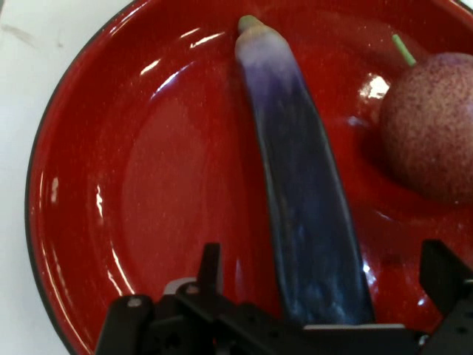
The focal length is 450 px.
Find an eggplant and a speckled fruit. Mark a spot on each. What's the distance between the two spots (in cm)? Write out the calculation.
Eggplant: pixel (303, 192), depth ≈ 19.4 cm
Speckled fruit: pixel (432, 125), depth ≈ 18.3 cm
Difference across the image ≈ 5.8 cm
Depth difference = 19.4 - 18.3 = 1.1 cm
Total distance = √(difference across the image² + depth difference²) = √(5.8² + 1.1²) = 5.9 cm
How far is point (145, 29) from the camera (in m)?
0.243
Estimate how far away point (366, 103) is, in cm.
24.3
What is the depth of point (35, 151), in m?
0.216
